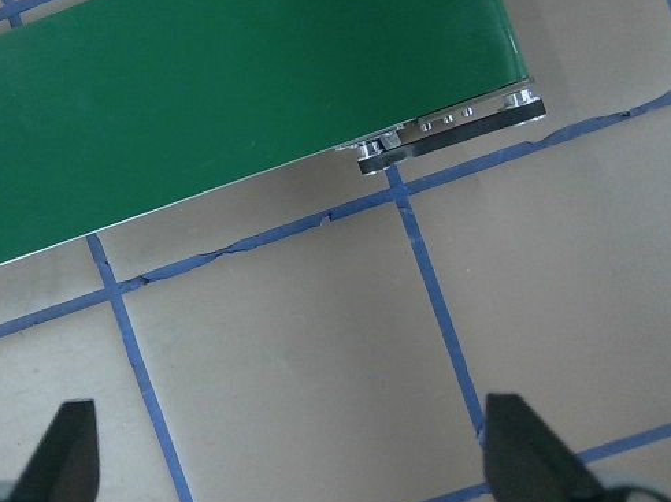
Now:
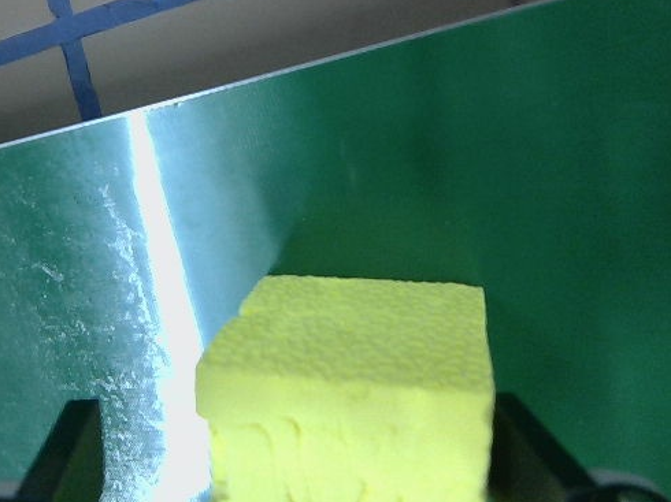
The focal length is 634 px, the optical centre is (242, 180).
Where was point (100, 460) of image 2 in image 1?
on the gripper
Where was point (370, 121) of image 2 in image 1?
[160, 2]
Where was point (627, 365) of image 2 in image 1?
[266, 82]
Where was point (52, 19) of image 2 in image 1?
[2, 5]
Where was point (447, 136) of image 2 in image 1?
[189, 4]
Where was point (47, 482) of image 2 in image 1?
on the gripper
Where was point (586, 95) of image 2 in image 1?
out of view
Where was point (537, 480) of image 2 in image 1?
on the gripper
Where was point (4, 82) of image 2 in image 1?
out of view
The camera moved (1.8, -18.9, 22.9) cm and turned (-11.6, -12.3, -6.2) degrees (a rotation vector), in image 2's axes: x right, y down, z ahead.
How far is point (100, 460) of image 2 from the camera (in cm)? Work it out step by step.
Same point in image 1: it moves with the camera, so can't triangulate
Depth by eye ≈ 14.6 cm
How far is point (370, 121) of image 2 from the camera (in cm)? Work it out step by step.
Same point in image 1: (160, 2)
Lens distortion: small
With the camera's turn undone = (160, 2) rotated by (11.6, 12.3, 6.2) degrees = (325, -148)
Disparity in y = -148 − 121 = -269 px
Pixels from centre = -148 − 180 = -328 px
Depth = (focal length × move down − pixels from centre × move ahead) / disparity = (634 × (-18.9) − (-328) × 22.9) / (-269) = (-11982.6 − (-7511.2)) / (-269) = -4471.4 / (-269) = 16.6 cm
